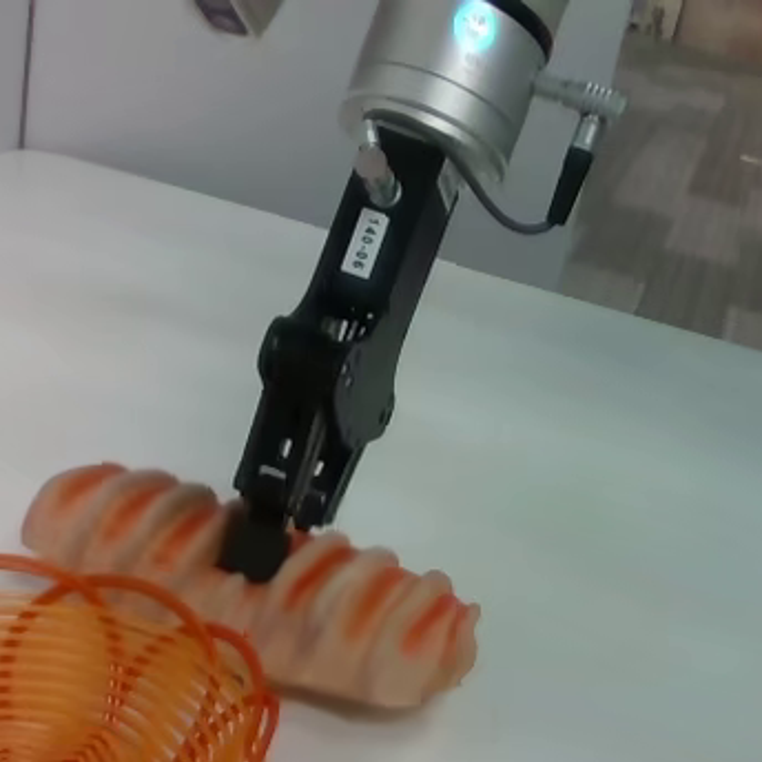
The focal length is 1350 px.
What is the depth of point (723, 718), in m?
0.44
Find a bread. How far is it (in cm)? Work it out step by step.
Location: (364, 630)
Edges: (29, 506), (469, 668)
Size in pixels = sqrt((469 - 29)^2 + (668 - 506)^2) = 469 px
True size: about 14.4 cm
Distance from the camera = focal length * true size / size in pixels = 1350 * 14.4 / 469 = 41.4 cm
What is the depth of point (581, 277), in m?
3.04
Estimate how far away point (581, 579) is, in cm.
50.3
